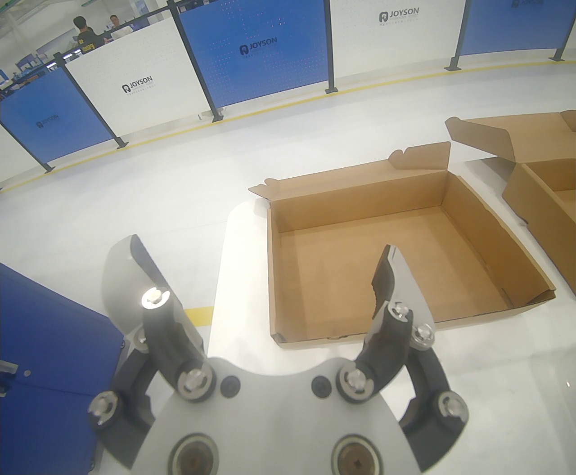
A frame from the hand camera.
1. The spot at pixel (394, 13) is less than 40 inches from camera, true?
no
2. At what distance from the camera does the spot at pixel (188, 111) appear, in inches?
109.0 inches
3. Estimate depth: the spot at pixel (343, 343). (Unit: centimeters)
27.9 centimeters
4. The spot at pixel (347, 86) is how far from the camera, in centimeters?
266.0 centimeters
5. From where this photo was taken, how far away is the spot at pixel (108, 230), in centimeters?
180.0 centimeters
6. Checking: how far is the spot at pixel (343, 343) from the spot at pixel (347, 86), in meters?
3.245 meters
